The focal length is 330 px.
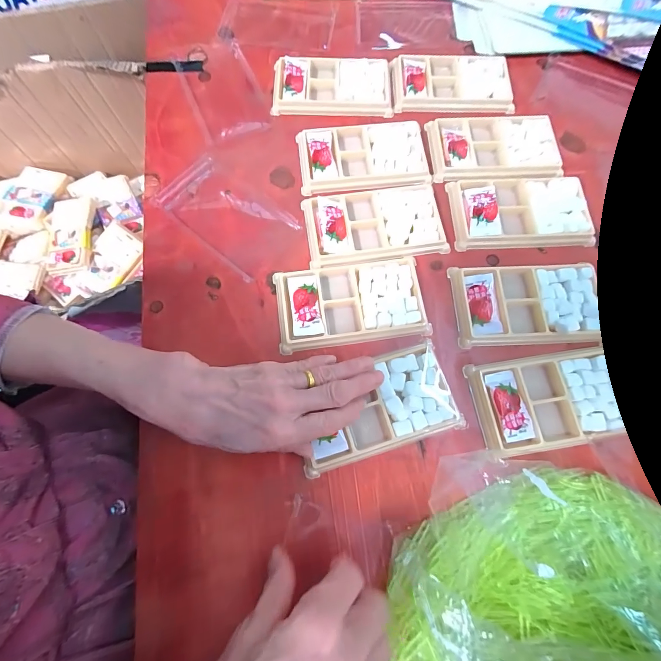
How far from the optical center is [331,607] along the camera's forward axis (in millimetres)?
171

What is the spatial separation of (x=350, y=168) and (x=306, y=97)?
0.11m

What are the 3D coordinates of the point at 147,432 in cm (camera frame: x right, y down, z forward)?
(-15.9, 8.9, 29.1)

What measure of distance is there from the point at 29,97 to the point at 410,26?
1.961 ft

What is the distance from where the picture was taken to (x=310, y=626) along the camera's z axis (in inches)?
6.40

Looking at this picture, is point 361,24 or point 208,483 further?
point 361,24

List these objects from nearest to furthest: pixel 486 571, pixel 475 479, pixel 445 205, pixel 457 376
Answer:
1. pixel 486 571
2. pixel 475 479
3. pixel 457 376
4. pixel 445 205

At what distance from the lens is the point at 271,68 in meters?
0.41

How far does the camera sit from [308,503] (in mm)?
264

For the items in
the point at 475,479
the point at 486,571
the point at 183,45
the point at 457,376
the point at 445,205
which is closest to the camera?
the point at 486,571

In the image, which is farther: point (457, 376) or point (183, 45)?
point (183, 45)

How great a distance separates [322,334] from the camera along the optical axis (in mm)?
293

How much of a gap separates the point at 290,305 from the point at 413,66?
0.32m

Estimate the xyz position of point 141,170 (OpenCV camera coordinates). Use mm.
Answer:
(-385, -325, 679)

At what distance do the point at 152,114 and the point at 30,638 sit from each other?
0.47 metres

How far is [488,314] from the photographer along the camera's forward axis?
0.30m

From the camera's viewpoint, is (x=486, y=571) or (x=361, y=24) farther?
(x=361, y=24)

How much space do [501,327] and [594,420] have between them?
0.340 feet

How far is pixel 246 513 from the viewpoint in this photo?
260 mm

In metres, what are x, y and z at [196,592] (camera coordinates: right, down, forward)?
(-0.098, 0.192, 0.244)

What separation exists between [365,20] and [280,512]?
1.906 ft

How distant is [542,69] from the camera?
41.0cm

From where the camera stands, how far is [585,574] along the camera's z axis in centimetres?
24.0
